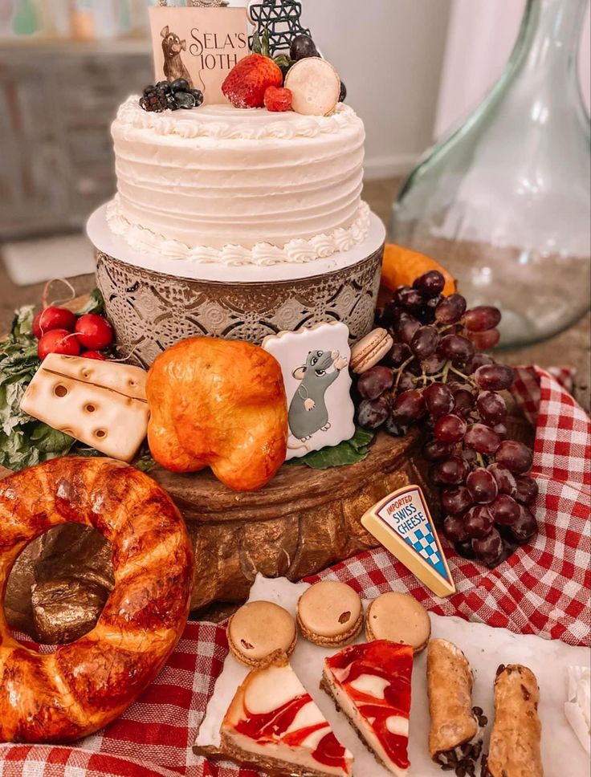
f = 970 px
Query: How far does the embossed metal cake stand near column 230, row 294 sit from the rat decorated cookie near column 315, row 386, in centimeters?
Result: 9.7cm
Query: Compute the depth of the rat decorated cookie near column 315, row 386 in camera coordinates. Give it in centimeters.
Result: 73.9cm
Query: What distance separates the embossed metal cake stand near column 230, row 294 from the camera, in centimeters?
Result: 70.9cm
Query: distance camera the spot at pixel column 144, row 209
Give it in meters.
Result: 0.723m
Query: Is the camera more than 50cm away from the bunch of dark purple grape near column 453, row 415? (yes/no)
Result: Yes
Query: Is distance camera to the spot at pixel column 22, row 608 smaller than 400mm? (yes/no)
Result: No
